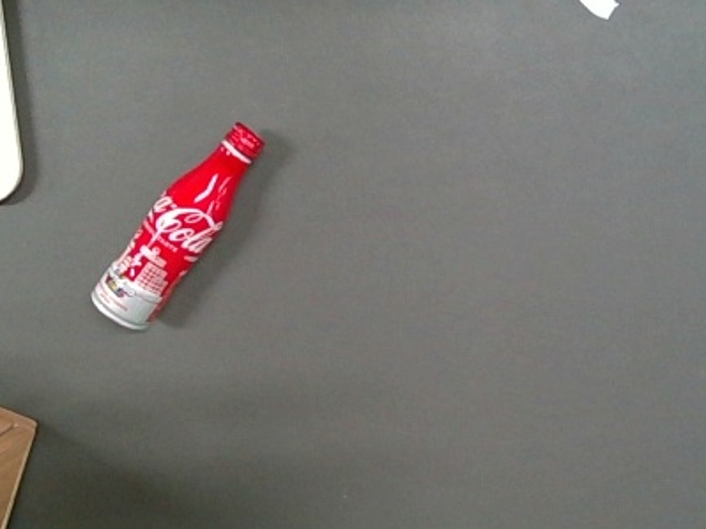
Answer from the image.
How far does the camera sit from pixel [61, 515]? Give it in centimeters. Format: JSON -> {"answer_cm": 62.2}
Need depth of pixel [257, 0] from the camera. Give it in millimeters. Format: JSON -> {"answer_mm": 564}
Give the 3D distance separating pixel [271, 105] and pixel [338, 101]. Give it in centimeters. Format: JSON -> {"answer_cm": 5.5}
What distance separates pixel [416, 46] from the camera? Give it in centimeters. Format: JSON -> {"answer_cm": 56.2}
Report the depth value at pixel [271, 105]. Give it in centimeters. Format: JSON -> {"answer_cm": 57.3}
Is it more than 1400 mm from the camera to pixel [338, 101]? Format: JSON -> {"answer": false}
